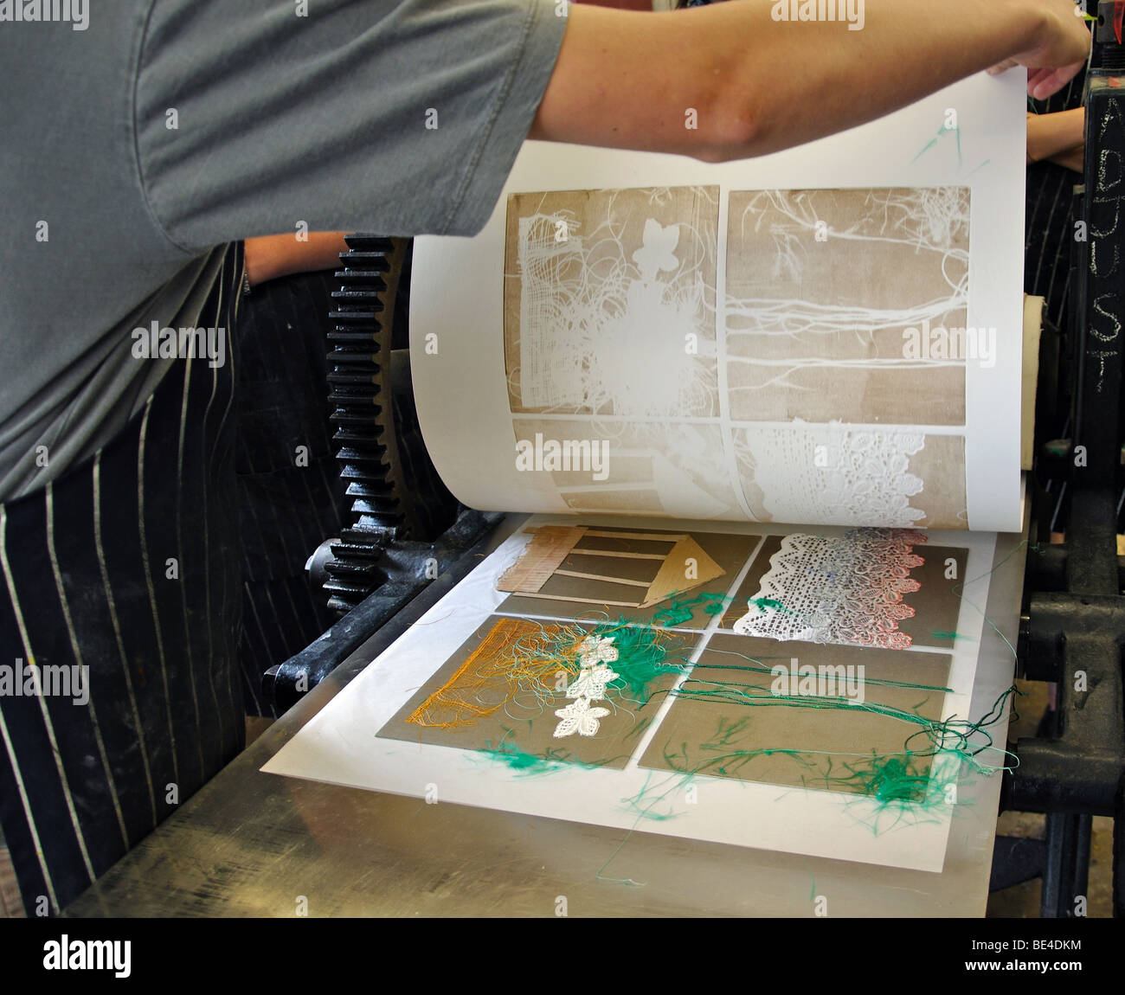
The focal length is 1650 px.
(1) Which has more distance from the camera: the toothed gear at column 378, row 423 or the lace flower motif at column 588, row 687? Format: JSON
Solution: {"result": "toothed gear"}
